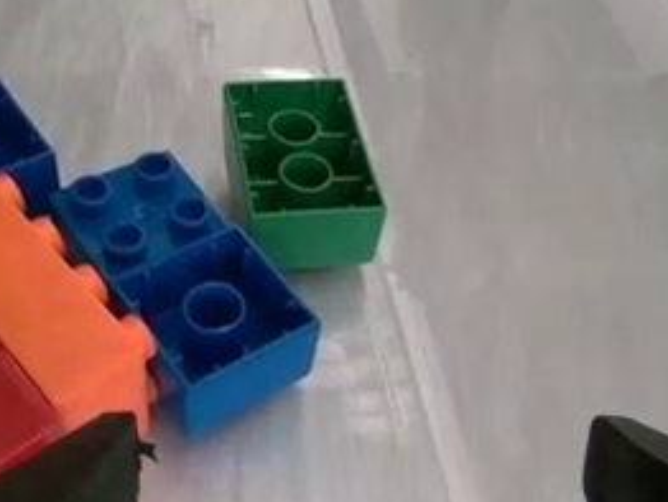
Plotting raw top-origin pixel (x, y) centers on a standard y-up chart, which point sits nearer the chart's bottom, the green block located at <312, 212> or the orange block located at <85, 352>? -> the green block
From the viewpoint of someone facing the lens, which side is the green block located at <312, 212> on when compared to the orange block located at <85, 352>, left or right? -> left
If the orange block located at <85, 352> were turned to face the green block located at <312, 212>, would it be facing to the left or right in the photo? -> right
